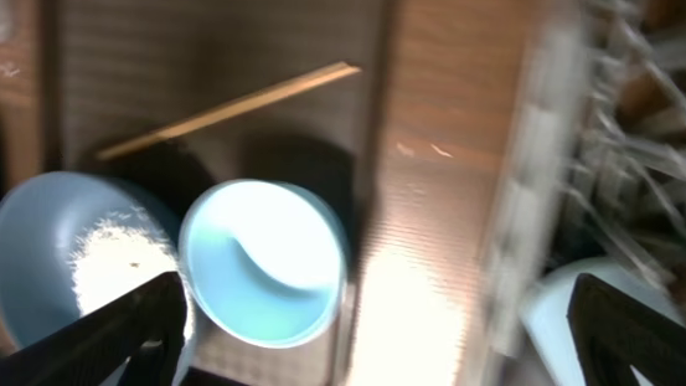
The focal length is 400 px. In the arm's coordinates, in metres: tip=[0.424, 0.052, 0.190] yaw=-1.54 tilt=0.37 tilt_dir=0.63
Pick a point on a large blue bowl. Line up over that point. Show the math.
Large blue bowl: pixel (55, 206)
Going straight down, the gripper lands at: (445, 175)
Gap right in the picture ≈ -0.329 m
Gap up in the picture ≈ -0.036 m
Picture right, in the arm's axes = (cos(yaw), sin(yaw)) = (cos(-1.54), sin(-1.54)) = (0.031, -1.000)
Picture up, in the arm's axes = (-sin(yaw), cos(yaw)) = (1.000, 0.031)
Move = gap right * picture right + gap up * picture up = -0.329 * (0.031, -1.000) + (-0.036) * (1.000, 0.031) = (-0.046, 0.328) m
Goal = tip + move = (0.424, 0.052) + (-0.046, 0.328) = (0.378, 0.380) m
Distance to move = sqrt((-0.046)^2 + 0.328^2) = 0.331 m
Already lined up (within 0.02 m)? 0.331 >= 0.02, so no
